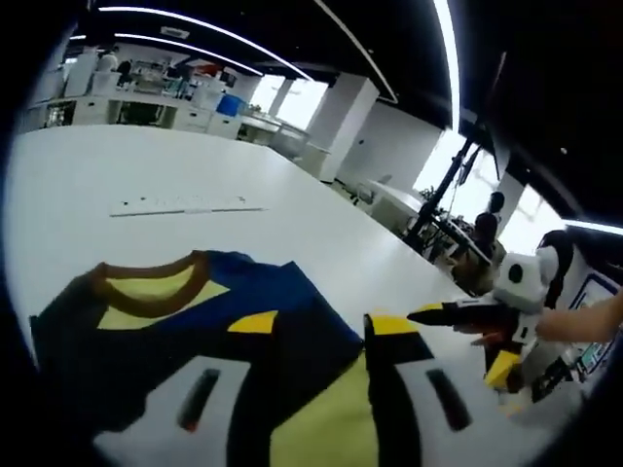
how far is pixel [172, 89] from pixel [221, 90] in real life 152.0in
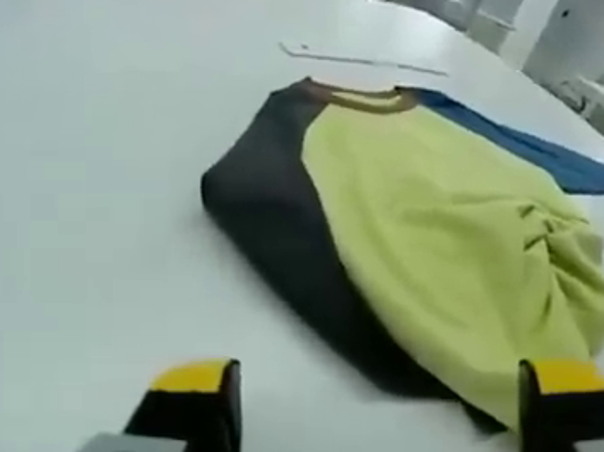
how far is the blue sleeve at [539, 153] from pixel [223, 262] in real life 16.9in
